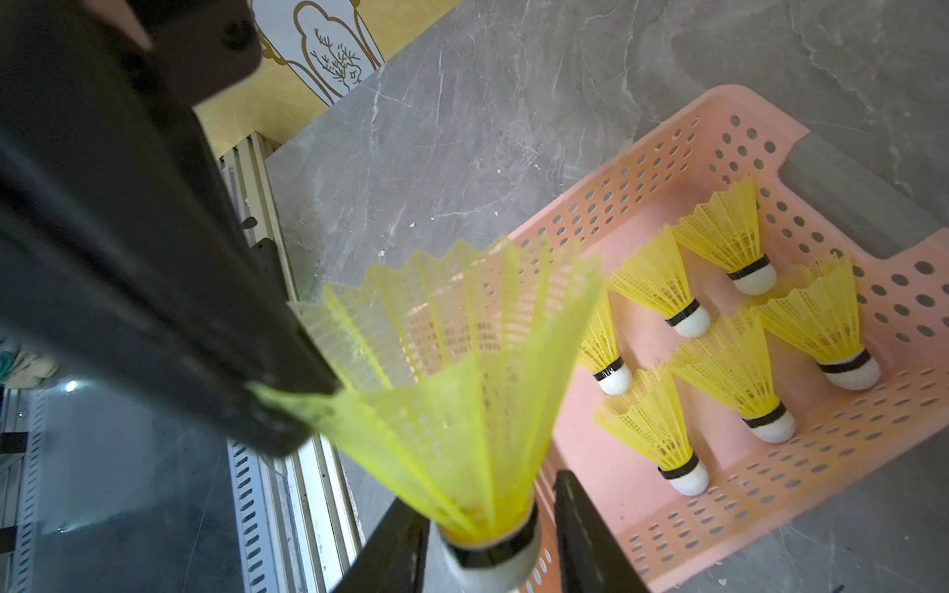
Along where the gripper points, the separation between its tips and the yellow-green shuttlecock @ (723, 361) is 121 mm.
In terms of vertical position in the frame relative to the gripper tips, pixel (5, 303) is further up.
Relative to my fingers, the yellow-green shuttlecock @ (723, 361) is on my right.
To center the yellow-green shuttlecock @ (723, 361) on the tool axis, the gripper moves 157 mm to the right and 46 mm down.
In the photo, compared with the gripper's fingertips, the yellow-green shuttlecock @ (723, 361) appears higher.
